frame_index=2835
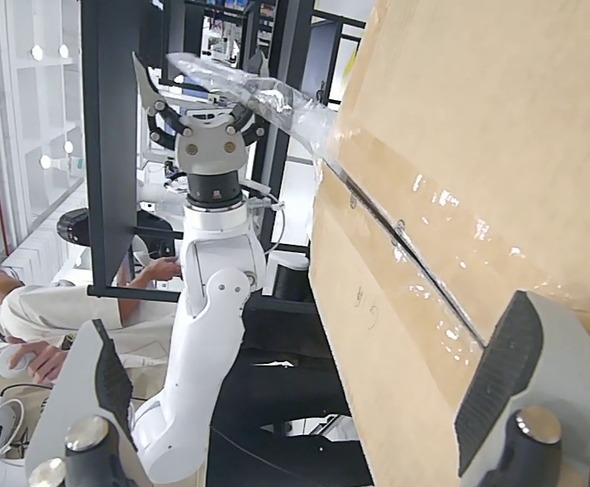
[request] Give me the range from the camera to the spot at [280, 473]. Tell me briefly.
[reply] 87.4 cm.
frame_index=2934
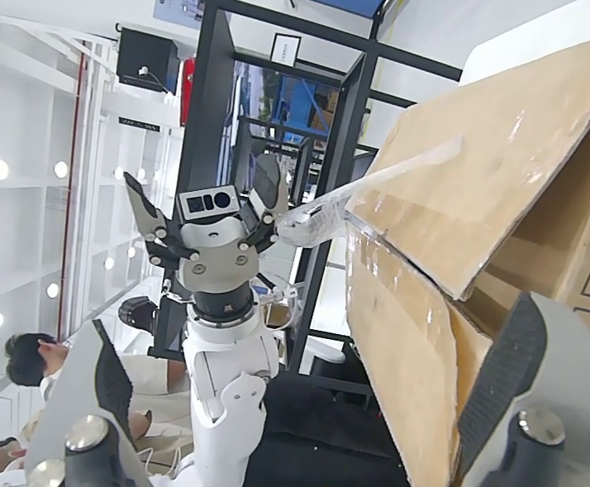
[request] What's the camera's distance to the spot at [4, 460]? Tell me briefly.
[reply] About 100.3 cm from the camera.
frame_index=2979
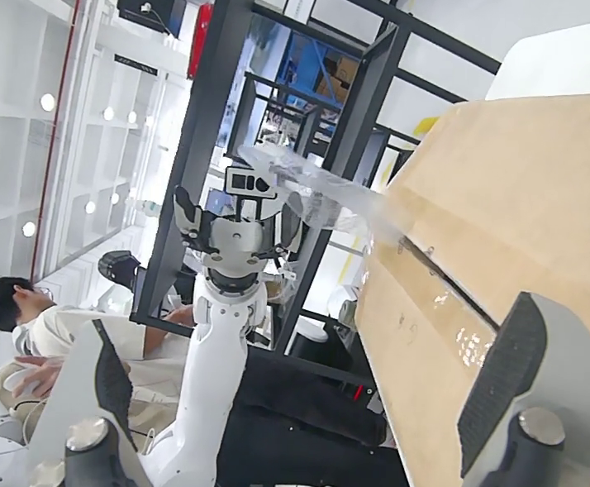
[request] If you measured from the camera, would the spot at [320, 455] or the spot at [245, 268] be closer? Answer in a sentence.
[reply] It looks like the spot at [245, 268] is nearer.
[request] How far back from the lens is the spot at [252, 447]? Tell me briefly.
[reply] About 91.2 cm.
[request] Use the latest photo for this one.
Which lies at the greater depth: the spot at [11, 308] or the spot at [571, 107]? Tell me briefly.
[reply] The spot at [11, 308], I'd say.
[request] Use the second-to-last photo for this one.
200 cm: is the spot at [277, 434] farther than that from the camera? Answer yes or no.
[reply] no
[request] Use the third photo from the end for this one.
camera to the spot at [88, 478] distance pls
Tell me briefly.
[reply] Somewhere near 6.7 cm.
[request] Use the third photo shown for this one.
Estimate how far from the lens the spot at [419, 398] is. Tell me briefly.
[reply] Somewhere near 25.8 cm.
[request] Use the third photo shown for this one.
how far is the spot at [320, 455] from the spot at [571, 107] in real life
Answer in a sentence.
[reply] That's roughly 96.6 cm.
